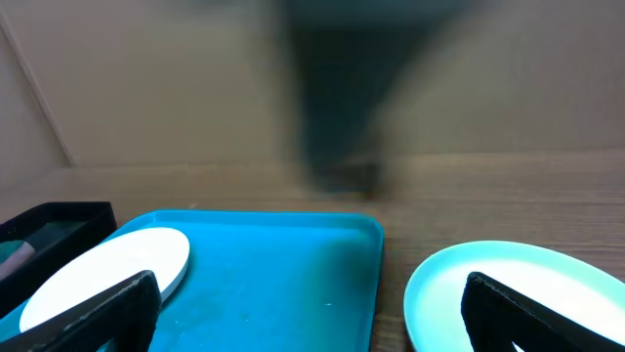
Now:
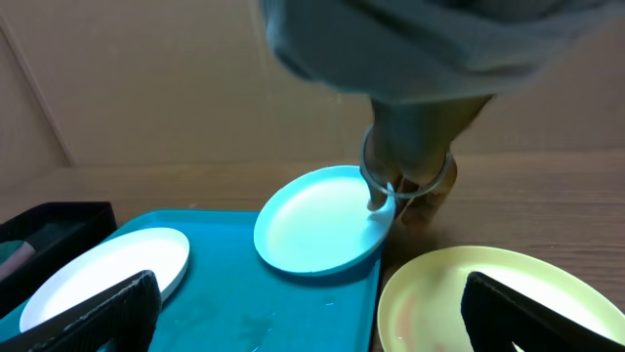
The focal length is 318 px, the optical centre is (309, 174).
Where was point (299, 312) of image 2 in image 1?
[300, 311]
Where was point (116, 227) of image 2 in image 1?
[116, 227]
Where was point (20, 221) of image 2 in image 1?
[19, 221]
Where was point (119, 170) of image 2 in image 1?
[119, 170]
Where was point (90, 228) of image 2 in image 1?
[90, 227]
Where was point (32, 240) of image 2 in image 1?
[32, 239]
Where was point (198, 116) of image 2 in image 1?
[198, 117]
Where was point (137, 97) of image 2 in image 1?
[137, 97]
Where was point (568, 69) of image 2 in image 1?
[567, 70]
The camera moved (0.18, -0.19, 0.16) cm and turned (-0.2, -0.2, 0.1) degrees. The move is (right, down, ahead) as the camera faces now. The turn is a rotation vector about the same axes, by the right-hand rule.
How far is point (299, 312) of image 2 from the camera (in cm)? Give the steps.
In image 1: (300, 311)
Lens distortion: small
Without the rotation = (300, 311) rotated by (0.2, 0.2, -0.1) degrees = (301, 310)
Parallax in x = 301 - 299 = 2 px, too small to triangulate
Estimated depth ~ 31.4 cm
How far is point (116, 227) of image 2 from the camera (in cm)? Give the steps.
In image 1: (116, 227)
Lens distortion: small
Without the rotation = (116, 227) rotated by (0.2, 0.2, -0.1) degrees = (118, 226)
Parallax in x = 118 - 116 = 2 px, too small to triangulate
Estimated depth ~ 53.9 cm
